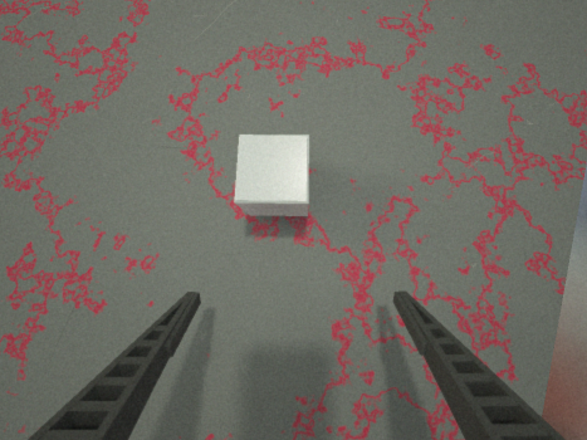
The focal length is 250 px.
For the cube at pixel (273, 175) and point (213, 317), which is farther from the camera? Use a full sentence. Of the cube at pixel (273, 175) and point (213, 317), the more distant from the viewpoint is point (213, 317).
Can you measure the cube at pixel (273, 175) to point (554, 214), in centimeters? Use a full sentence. The distance of the cube at pixel (273, 175) from point (554, 214) is about 17.3 centimeters.
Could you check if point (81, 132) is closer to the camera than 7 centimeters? no
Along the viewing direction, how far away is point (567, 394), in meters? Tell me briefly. The range from the camera to point (567, 394) is 0.779 meters.
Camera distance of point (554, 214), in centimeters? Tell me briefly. Point (554, 214) lies at roughly 14.5 centimeters from the camera.
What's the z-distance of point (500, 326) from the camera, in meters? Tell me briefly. Measured from the camera, point (500, 326) is 0.137 meters away.
